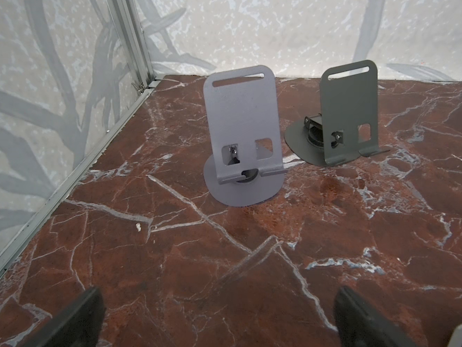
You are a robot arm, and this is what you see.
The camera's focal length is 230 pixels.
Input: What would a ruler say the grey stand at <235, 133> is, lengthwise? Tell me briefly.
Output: I make the grey stand at <235, 133> about 4.5 inches.
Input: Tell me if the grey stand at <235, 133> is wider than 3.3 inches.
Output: No
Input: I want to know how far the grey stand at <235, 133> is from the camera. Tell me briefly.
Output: 7.6 inches or so.
